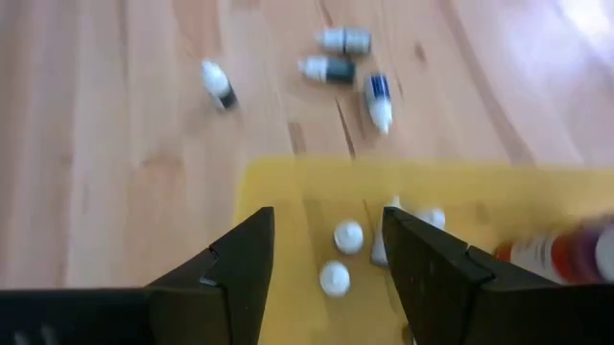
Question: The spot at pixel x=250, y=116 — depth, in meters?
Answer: 0.260

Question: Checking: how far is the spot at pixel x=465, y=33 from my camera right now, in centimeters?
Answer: 28.3

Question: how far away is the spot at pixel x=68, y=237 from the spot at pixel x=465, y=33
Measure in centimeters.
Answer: 37.2

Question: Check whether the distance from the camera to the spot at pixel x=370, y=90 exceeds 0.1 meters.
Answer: yes

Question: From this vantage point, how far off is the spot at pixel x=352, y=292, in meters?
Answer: 0.214

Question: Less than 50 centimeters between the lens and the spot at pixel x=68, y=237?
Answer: yes

